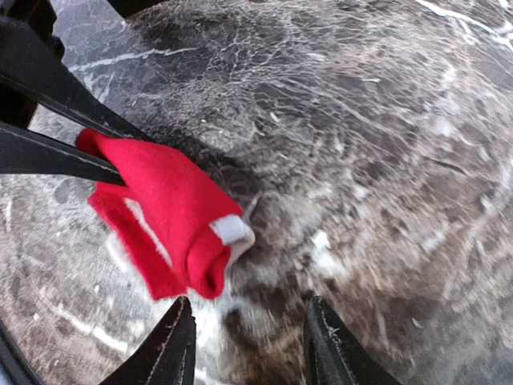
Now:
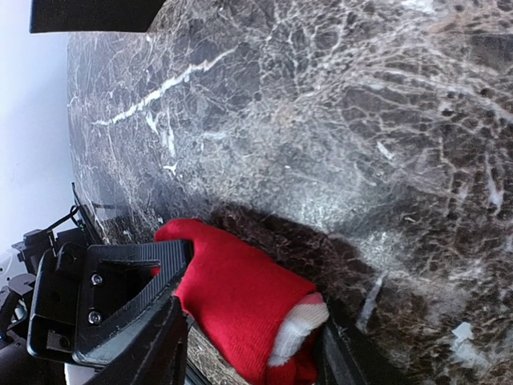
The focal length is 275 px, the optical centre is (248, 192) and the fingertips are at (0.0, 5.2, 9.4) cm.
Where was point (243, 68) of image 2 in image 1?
[196, 60]
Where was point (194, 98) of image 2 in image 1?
[145, 69]
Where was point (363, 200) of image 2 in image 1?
[253, 144]
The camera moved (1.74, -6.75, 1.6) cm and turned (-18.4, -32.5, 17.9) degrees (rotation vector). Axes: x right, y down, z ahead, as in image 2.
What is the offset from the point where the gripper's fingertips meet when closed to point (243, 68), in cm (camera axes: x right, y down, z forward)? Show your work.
Match in image 1: (196, 60)
Lens distortion: significant, but it mostly cancels in the depth
With the camera's turn undone = (196, 60) rotated by (18.4, 32.5, -17.9) degrees = (296, -73)
Shift in y = -73 − 68 = -141 px
Pixels from centre = -73 − 192 = -265 px
Depth = (focal length × move down − pixels from centre × move ahead) / shift = (275 × (-6.75) − (-265) × 1.6) / (-141) = (-1856.25 − (-424)) / (-141) = -1432.25 / (-141) = 10.2 cm
Right of the camera ≈ -0.2 cm
Down from the camera ≈ -4.9 cm
From the fingertips = (right, down, depth) − fingertips = (-0.2, -4.9, 10.2) − (0.0, 5.2, 9.4) = (-0.2, -10.1, 0.8) cm
Between the fingers? no
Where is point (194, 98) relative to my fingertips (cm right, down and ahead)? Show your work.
Match in image 1: (145, 69)
Lens distortion: significant, but it mostly cancels in the depth
With the camera's turn undone = (145, 69) rotated by (18.4, 32.5, -17.9) degrees = (249, -21)
Shift in y = -21 − 98 = -119 px
Pixels from centre = -21 − 192 = -213 px
Depth = (focal length × move down − pixels from centre × move ahead) / shift = (275 × (-6.75) − (-213) × 1.6) / (-119) = (-1856.25 − (-340.8)) / (-119) = -1515.45 / (-119) = 12.7 cm
Right of the camera ≈ -2.7 cm
Down from the camera ≈ -4.6 cm
From the fingertips = (right, down, depth) − fingertips = (-2.7, -4.6, 12.7) − (0.0, 5.2, 9.4) = (-2.7, -9.8, 3.3) cm
Between the fingers? no
